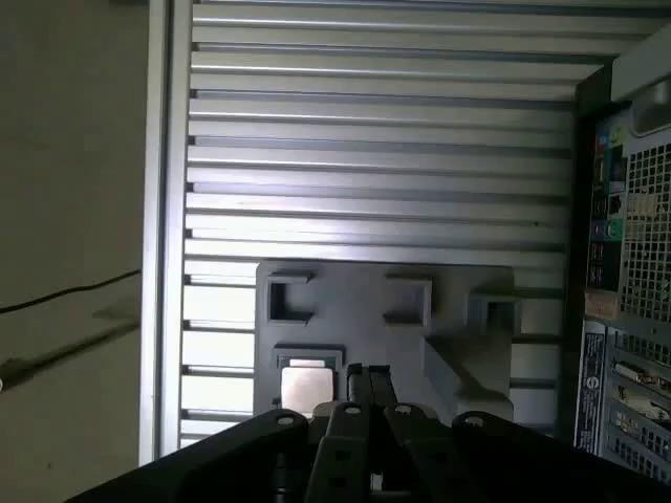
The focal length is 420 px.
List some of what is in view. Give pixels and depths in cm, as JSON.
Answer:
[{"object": "flat square silvery cpu", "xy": [306, 387], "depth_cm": 33.8}, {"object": "grey moulded fixture tray", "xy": [356, 304], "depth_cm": 35.0}]

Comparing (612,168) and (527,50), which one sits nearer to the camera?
(612,168)

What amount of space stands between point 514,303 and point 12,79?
1.477 meters

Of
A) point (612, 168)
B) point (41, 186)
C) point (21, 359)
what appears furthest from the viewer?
point (41, 186)

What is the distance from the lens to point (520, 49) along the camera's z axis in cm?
34.6

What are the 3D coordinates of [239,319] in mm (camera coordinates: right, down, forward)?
(-84, 54, 359)

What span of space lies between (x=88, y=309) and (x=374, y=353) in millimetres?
1128

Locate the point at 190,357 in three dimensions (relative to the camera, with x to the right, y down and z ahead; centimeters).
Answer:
(-12.8, 8.8, 36.1)

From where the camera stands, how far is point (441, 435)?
0.336ft

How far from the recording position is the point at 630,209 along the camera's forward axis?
0.285 meters

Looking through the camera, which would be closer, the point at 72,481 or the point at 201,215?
the point at 201,215

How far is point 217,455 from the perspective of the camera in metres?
0.091

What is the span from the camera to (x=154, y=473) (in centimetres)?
8.4

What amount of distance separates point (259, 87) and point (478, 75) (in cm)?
18.6

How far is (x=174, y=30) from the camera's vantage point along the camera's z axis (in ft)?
1.158

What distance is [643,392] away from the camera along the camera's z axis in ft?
0.947

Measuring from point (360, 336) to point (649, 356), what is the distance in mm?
207

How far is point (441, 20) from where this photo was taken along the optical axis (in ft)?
1.137
